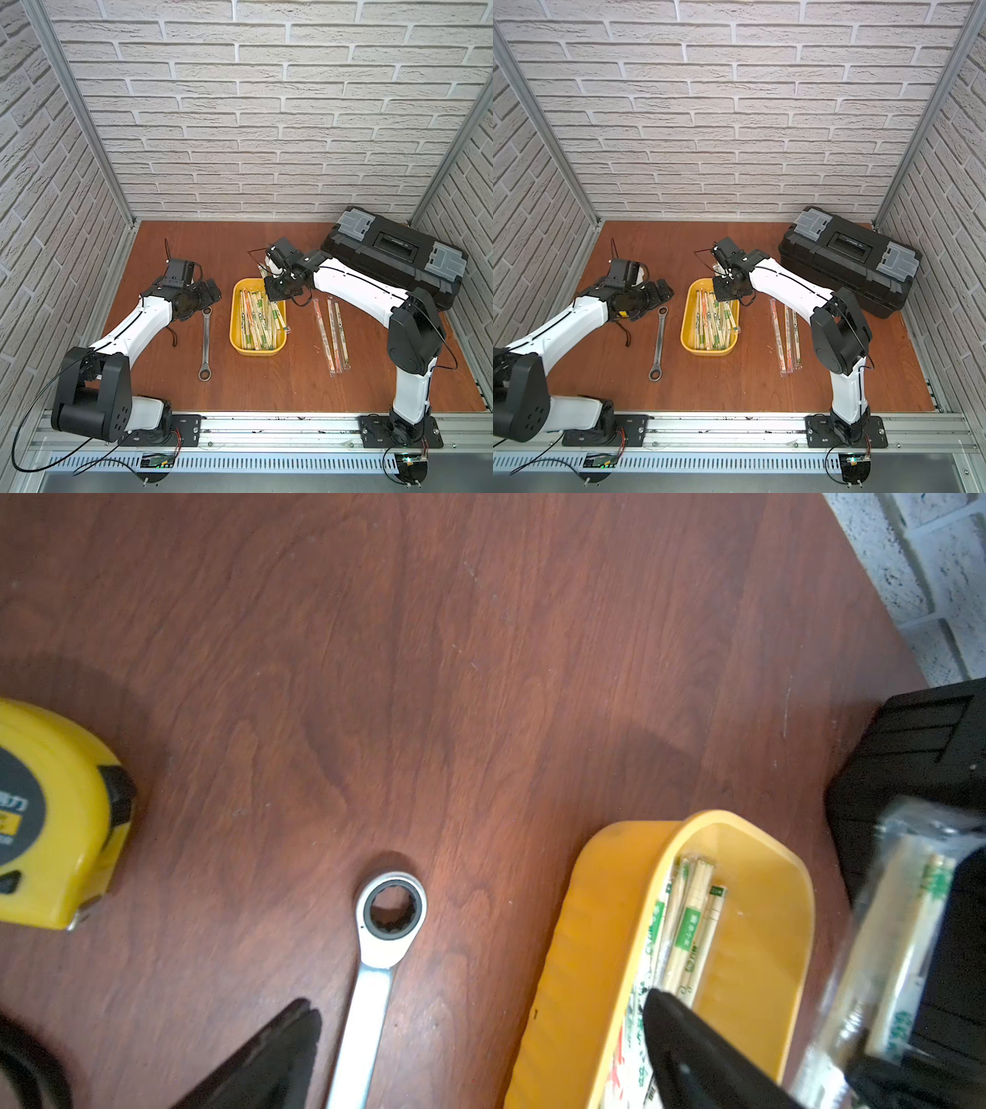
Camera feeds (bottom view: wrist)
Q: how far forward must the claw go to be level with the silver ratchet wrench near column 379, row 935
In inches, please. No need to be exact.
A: 2
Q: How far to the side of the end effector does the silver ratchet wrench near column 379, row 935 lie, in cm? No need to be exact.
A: 5 left
